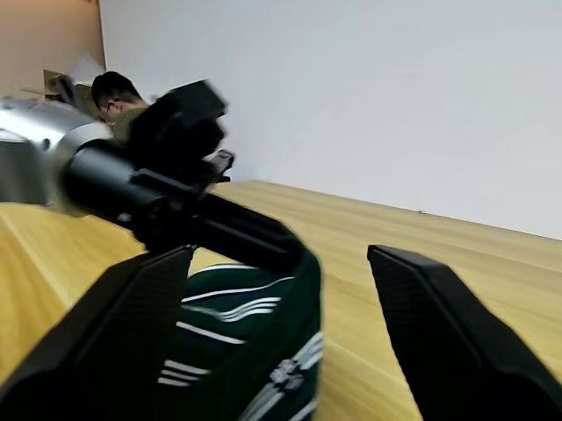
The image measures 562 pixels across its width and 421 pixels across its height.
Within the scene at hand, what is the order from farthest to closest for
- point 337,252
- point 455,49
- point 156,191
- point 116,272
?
1. point 455,49
2. point 337,252
3. point 156,191
4. point 116,272

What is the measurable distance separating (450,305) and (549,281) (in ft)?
1.829

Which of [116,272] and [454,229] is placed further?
[454,229]

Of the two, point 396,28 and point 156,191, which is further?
point 396,28

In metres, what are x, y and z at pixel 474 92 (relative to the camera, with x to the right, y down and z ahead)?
(0.472, -0.328, 0.651)

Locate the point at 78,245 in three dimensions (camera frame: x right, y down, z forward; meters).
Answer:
(-0.360, 0.033, 0.473)

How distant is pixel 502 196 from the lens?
679mm

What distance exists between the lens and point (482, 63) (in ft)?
2.044

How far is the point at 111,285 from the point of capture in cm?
6.5

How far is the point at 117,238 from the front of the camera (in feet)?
1.681

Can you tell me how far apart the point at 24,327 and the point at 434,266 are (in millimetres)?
385

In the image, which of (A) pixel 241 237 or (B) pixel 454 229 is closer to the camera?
(A) pixel 241 237

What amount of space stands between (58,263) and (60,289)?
8.8 centimetres

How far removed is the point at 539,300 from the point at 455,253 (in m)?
0.165

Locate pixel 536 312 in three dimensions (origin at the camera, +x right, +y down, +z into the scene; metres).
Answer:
(0.338, 0.115, 0.350)

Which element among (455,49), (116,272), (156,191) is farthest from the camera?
(455,49)

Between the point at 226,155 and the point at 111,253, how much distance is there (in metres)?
0.357

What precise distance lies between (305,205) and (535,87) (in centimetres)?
60.5

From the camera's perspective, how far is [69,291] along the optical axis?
341 mm

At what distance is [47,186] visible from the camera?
15.9cm

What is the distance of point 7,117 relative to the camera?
0.155 meters

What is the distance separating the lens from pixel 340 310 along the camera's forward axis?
33.5 centimetres

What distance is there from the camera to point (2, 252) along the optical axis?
43.2 centimetres
